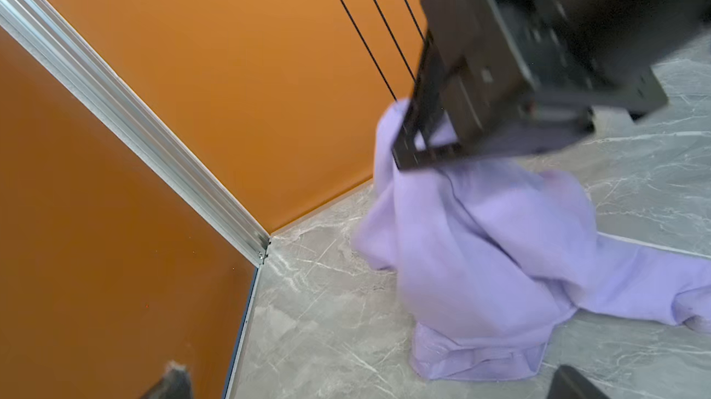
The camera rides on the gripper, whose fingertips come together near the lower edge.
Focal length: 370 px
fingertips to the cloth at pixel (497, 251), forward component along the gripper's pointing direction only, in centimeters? Approx. 11.9 centimeters.
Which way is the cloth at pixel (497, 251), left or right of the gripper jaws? Right.
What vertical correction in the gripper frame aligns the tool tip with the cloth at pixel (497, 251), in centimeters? Down by 5.0 centimeters.
